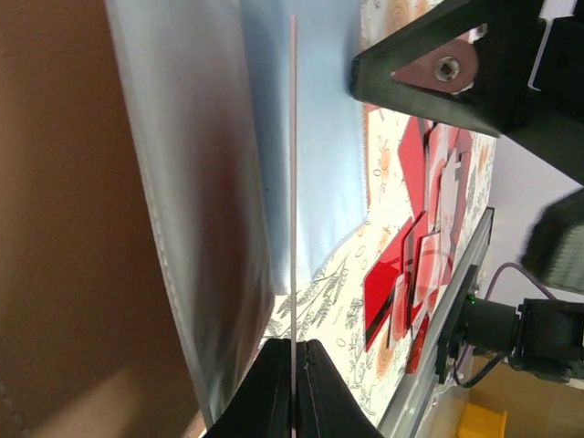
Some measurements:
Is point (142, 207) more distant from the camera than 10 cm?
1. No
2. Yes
1.
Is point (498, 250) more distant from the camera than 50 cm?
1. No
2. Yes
2.
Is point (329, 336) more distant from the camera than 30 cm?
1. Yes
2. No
2.
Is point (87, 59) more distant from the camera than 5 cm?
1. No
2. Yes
2.
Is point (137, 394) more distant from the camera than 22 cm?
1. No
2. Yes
1.
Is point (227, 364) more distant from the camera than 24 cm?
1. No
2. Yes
1.
